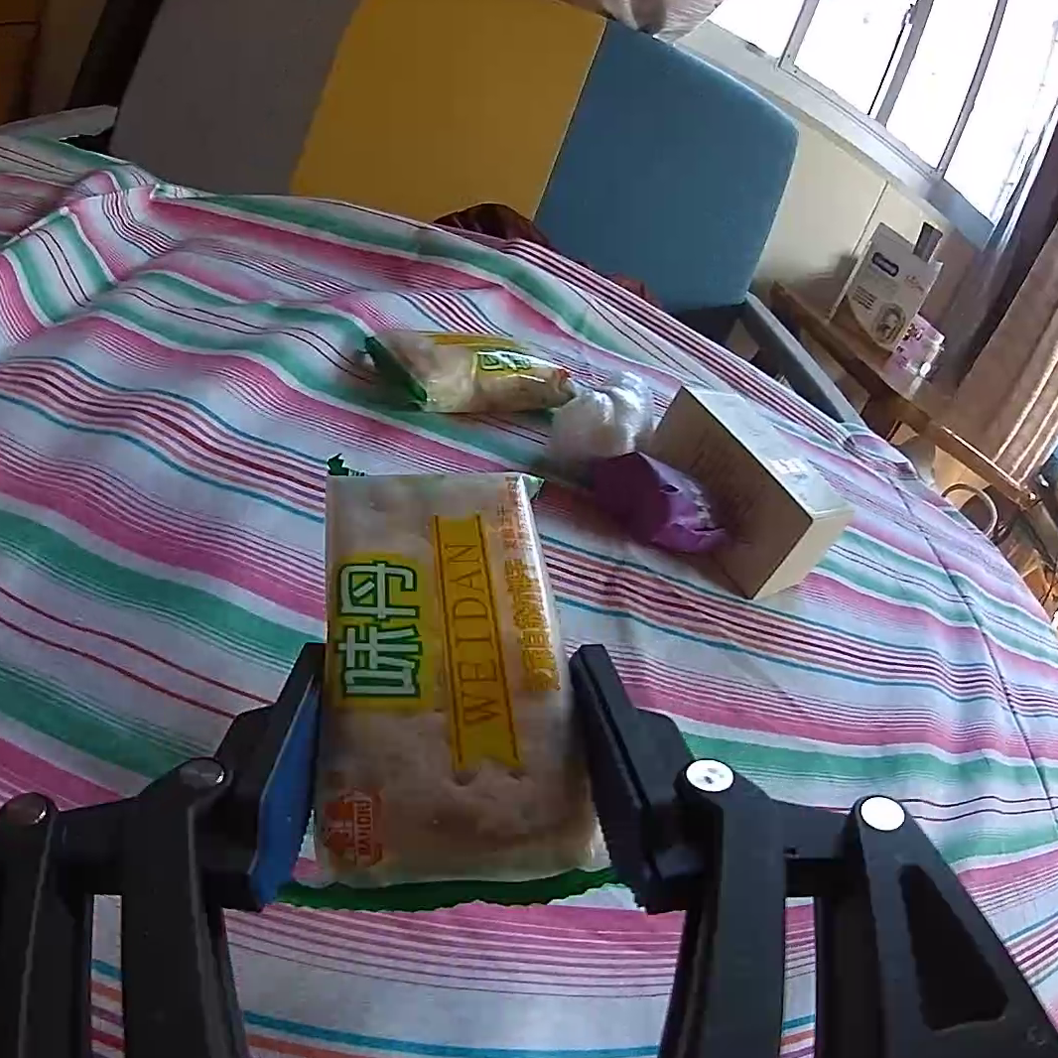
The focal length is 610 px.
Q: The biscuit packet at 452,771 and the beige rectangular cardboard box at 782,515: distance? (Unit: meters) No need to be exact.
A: 0.21 m.
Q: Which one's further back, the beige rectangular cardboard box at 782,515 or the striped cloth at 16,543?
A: The beige rectangular cardboard box.
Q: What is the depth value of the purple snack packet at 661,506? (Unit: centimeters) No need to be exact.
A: 23 cm.
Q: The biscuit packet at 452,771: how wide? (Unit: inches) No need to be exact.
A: 2 in.
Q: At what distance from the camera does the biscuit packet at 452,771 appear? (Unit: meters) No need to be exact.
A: 0.09 m.
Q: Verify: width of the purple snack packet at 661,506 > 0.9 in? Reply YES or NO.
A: YES.
